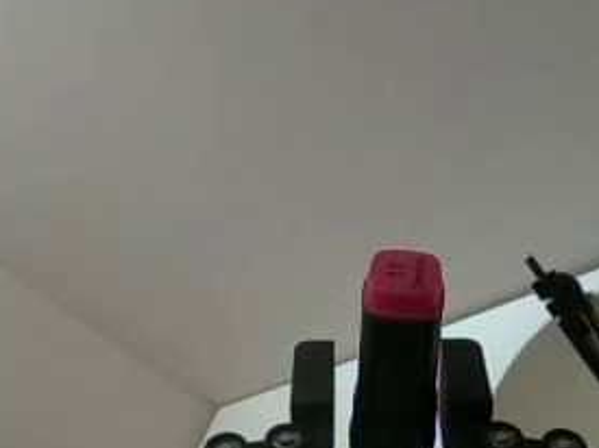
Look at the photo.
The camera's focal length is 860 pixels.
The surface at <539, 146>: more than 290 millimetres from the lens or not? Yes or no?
Yes.
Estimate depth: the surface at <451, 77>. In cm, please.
It's roughly 47.7 centimetres from the lens.
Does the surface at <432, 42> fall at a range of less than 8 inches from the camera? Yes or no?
No.
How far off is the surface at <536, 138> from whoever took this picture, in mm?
486 millimetres or so.
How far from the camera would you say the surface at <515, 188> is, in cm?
I'd say 52.9 centimetres.
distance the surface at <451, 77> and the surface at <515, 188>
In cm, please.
9.4 centimetres
